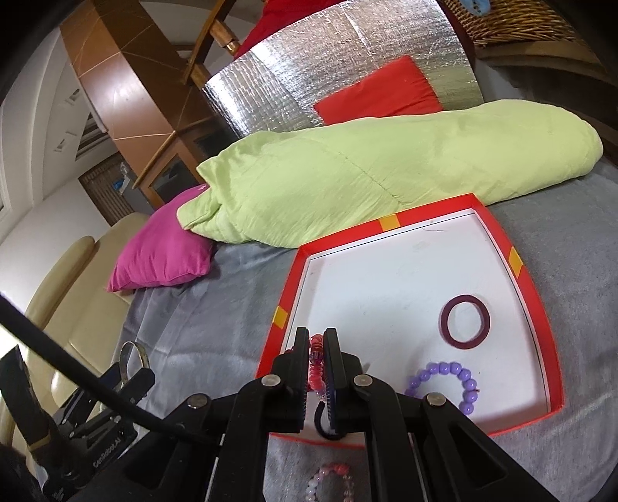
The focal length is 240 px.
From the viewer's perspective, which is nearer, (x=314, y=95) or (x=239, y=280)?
(x=239, y=280)

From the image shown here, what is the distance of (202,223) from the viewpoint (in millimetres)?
482

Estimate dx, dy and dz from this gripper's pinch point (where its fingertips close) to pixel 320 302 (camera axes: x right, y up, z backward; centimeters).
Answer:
(0.8, -0.2, -16.8)

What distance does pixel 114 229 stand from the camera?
2.614 ft

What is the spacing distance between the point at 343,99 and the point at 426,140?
569 mm

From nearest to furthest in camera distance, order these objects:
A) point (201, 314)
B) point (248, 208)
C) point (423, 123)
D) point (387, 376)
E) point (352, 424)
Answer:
point (352, 424) → point (387, 376) → point (423, 123) → point (248, 208) → point (201, 314)

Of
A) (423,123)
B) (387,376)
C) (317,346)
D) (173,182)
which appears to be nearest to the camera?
(317,346)

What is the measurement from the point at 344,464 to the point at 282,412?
136 mm

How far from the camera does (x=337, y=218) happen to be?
0.366 metres

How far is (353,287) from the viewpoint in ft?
0.935

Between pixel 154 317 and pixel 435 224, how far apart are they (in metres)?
0.682

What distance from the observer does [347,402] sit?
7.2cm

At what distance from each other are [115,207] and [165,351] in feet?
15.120

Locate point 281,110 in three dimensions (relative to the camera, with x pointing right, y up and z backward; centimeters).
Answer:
(-12.4, 64.1, -77.3)

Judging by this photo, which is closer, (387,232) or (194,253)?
(387,232)

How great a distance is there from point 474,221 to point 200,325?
496mm

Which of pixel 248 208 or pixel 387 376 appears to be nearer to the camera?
pixel 387 376

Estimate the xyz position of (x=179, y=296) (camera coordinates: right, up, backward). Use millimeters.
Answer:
(-382, -68, -598)

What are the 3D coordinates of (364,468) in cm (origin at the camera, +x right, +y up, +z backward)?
(4.0, -15.4, -13.6)

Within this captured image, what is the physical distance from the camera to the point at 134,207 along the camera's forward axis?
3.459 metres

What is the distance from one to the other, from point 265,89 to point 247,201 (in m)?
0.678

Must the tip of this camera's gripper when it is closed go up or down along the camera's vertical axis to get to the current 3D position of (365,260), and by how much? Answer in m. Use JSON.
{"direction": "up", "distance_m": 0.052}

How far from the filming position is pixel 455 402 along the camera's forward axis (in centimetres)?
13.5

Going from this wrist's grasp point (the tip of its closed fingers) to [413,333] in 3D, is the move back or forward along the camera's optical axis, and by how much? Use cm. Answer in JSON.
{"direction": "forward", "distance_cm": 6.9}

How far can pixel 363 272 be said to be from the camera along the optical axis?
0.294 metres

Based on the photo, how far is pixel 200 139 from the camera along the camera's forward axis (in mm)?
789

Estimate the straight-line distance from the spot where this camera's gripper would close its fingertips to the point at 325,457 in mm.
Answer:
125
